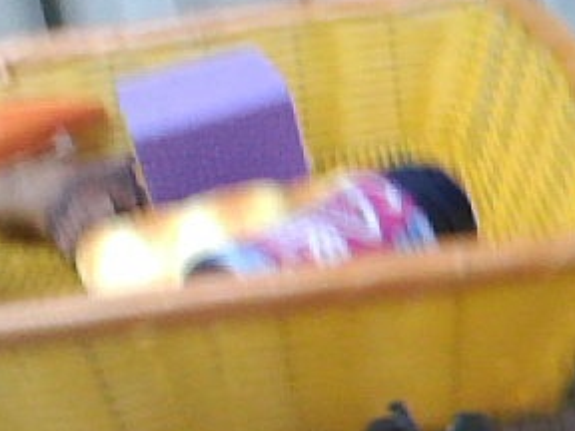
pixel of the purple cube: column 214, row 120
